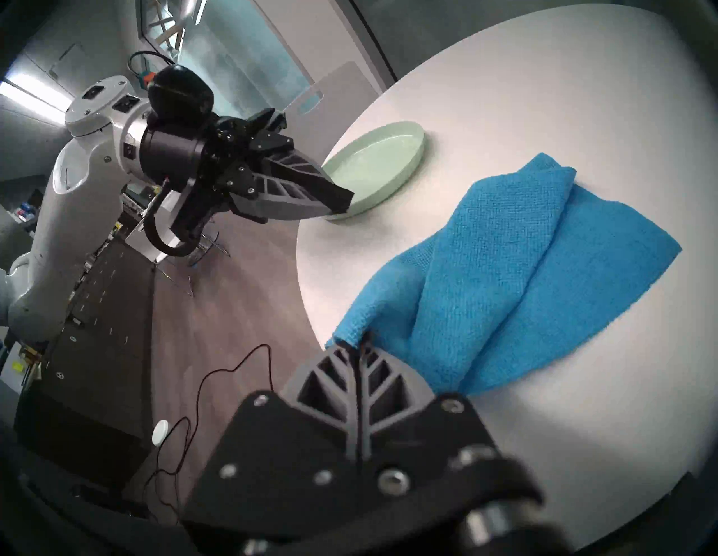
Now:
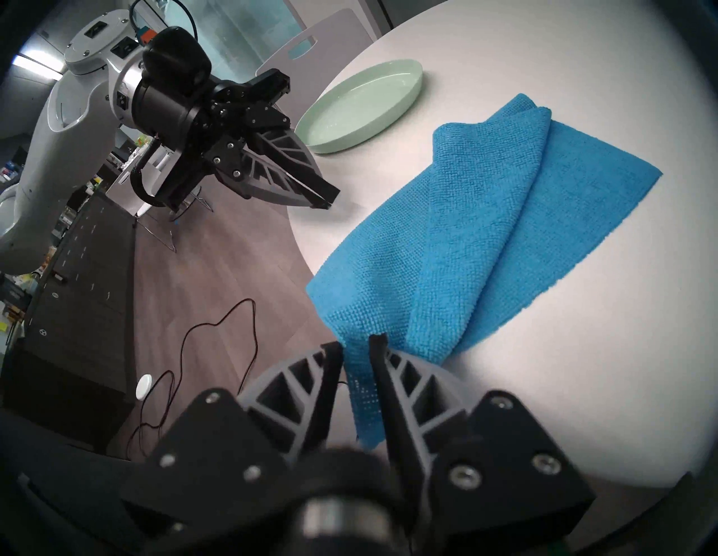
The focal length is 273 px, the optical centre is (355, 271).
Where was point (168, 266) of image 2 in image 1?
[186, 311]
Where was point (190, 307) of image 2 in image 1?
[206, 354]
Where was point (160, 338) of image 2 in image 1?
[177, 384]
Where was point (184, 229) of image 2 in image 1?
[203, 274]
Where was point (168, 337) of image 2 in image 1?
[185, 383]
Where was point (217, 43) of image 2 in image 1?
[231, 96]
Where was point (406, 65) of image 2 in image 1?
[409, 127]
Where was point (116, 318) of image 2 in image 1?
[134, 363]
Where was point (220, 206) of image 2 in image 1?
[238, 251]
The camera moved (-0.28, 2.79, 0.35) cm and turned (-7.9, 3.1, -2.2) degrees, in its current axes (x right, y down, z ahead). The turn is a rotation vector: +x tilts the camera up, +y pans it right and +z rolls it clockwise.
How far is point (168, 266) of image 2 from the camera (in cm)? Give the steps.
Match in image 1: (186, 311)
Lens distortion: too large to triangulate
Depth by eye ≈ 236.9 cm
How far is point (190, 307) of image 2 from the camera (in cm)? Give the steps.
Match in image 1: (206, 354)
Lens distortion: too large to triangulate
Depth by eye ≈ 179.9 cm
